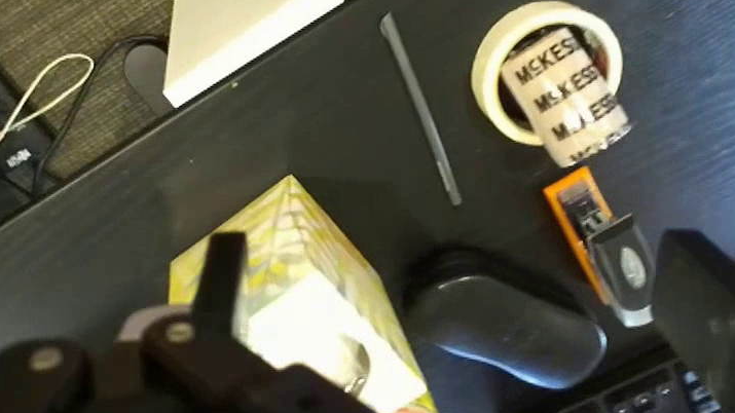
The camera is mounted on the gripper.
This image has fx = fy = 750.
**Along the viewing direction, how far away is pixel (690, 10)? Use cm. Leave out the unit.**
52.8

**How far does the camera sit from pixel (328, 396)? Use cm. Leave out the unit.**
9.3

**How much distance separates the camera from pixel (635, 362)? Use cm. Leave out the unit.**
66.1

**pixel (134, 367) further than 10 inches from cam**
Nope.

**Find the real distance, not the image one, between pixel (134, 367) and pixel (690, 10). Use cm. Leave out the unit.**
51.3

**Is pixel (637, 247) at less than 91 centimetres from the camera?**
Yep.

